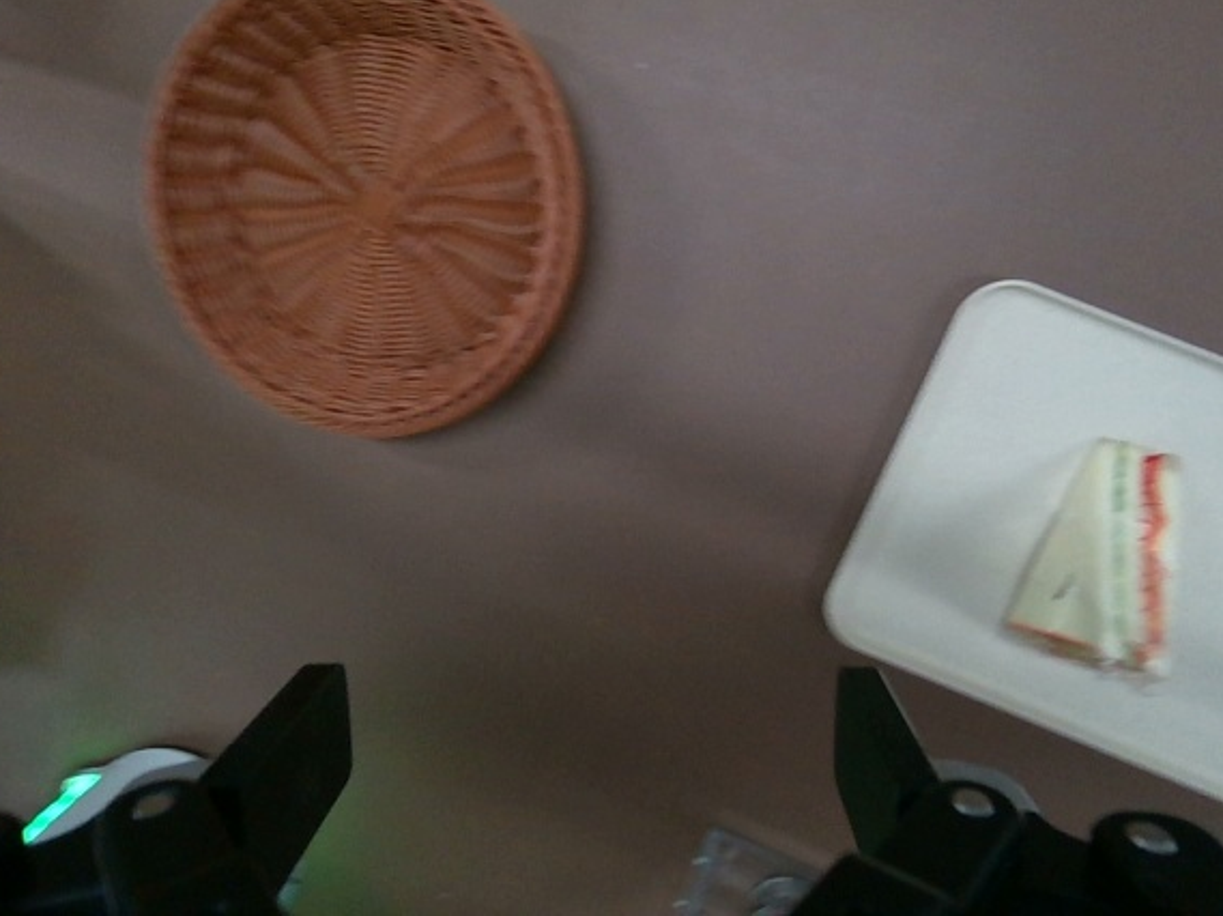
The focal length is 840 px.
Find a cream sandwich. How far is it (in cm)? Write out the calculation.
Position in the image: (1103, 562)
Edges: (1081, 660), (1135, 445)
Apparent span = sqrt((1135 - 1081)**2 + (660 - 445)**2) = 222 px
Physical span ~ 13.9 cm
Depth = focal length * physical span / apparent span = 840 * 13.9 / 222 = 52.6 cm
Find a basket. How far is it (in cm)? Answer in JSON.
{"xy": [366, 194], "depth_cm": 56.2}
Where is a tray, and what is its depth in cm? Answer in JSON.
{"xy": [979, 508], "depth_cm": 54.7}
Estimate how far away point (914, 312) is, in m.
0.532
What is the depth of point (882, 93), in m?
0.510
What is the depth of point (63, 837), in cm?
10.9
